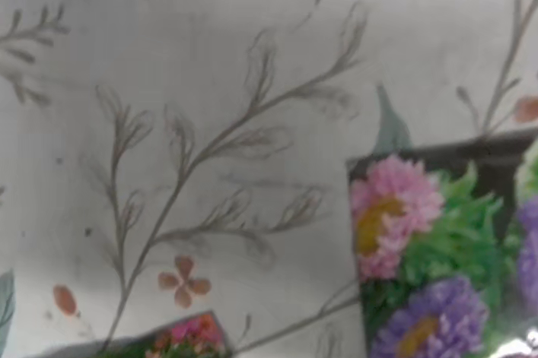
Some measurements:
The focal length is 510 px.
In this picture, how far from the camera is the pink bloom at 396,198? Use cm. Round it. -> 11 cm
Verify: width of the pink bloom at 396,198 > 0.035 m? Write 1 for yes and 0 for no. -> 0
